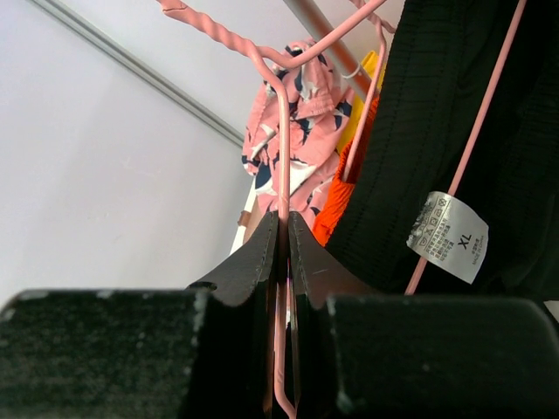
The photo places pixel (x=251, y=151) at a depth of 67.4cm.
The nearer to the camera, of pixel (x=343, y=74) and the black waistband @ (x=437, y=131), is the black waistband @ (x=437, y=131).
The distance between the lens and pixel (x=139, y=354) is 3.3cm.
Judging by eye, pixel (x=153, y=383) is 3.2cm from the camera.
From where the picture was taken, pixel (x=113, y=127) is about 80.5cm away.
